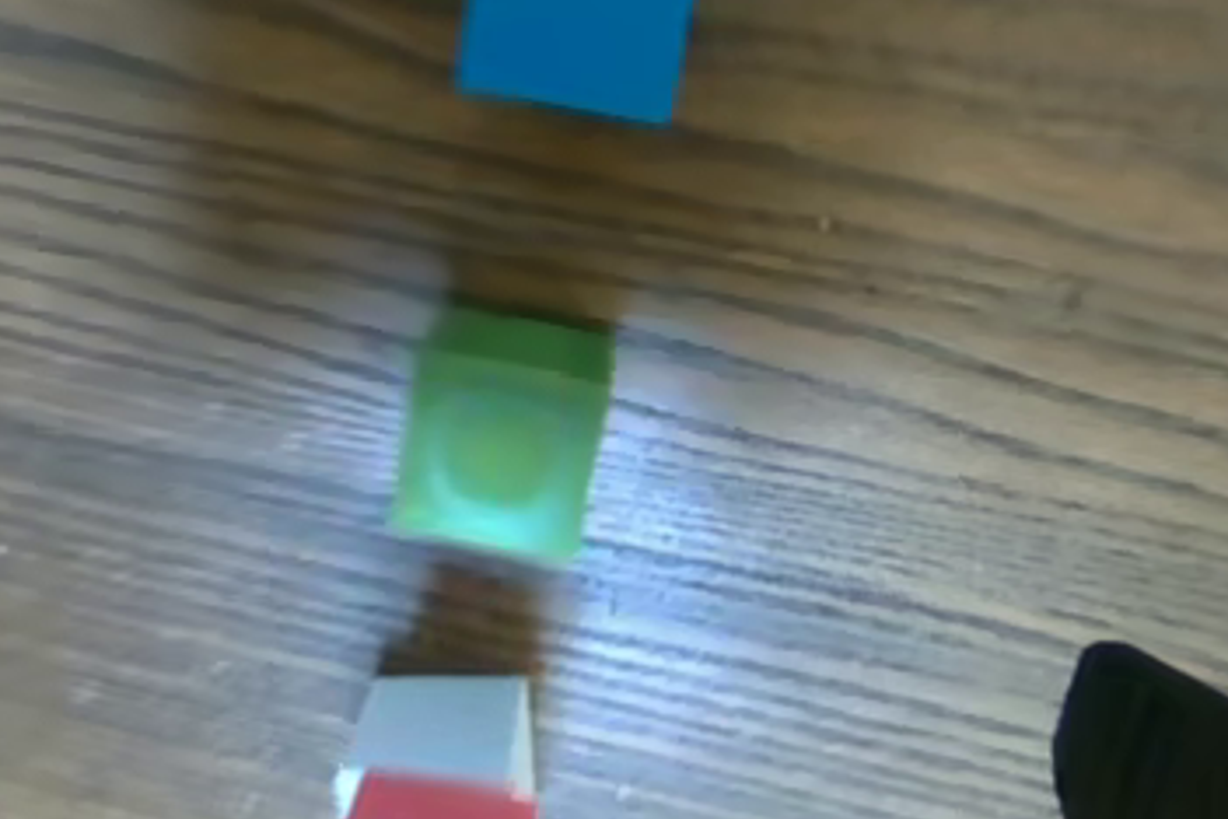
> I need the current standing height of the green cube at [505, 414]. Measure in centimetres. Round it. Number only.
3
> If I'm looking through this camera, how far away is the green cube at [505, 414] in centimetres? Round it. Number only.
15
